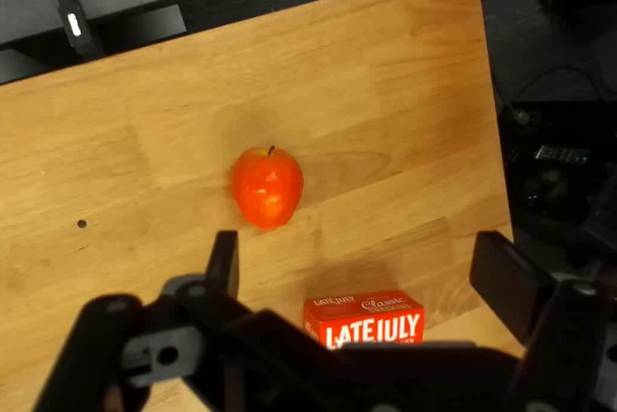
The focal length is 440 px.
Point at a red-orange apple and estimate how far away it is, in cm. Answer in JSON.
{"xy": [268, 188], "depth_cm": 43.4}
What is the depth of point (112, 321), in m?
0.099
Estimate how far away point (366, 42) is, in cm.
50.3
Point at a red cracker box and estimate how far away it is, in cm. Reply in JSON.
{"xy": [369, 320], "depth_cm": 50.8}
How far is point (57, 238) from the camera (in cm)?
45.8
